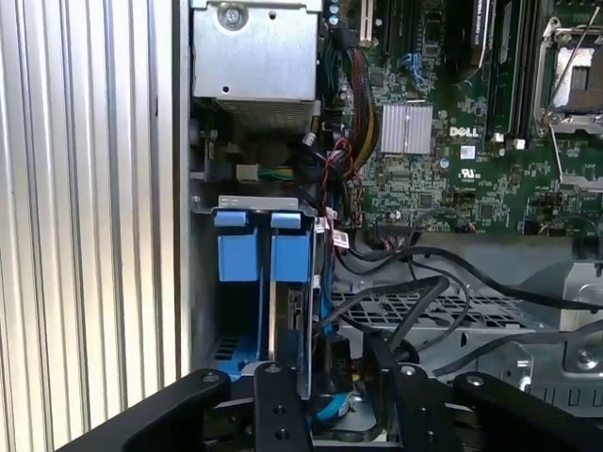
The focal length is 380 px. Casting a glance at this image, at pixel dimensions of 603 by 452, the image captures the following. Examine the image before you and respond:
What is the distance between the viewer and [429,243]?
0.359 metres

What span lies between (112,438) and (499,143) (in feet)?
1.192

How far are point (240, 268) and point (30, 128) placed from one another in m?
0.274

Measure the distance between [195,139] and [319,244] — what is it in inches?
4.64

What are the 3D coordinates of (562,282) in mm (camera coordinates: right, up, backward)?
(197, -39, -278)

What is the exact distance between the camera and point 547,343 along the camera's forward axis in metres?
0.240

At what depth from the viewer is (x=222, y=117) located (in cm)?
22.7

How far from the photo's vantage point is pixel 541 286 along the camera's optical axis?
0.297m

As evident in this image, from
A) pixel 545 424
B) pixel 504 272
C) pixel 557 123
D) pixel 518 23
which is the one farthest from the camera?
pixel 504 272

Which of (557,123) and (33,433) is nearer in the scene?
(557,123)

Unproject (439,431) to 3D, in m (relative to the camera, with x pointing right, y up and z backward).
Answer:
(0.030, -0.043, -0.080)

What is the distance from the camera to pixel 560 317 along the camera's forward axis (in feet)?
0.906

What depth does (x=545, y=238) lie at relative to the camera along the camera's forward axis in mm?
362

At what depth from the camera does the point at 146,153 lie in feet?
1.136

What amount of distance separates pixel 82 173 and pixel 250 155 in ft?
0.544

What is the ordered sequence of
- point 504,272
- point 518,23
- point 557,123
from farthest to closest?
point 504,272, point 557,123, point 518,23

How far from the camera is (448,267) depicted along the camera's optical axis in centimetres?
36.4

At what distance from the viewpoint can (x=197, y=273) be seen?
0.733ft

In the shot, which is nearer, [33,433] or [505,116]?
[505,116]

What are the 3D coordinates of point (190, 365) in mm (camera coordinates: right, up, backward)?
(-62, -76, -209)

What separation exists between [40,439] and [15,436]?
2.3 cm

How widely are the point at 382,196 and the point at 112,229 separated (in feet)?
0.836

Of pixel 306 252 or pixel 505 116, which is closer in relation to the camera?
pixel 306 252
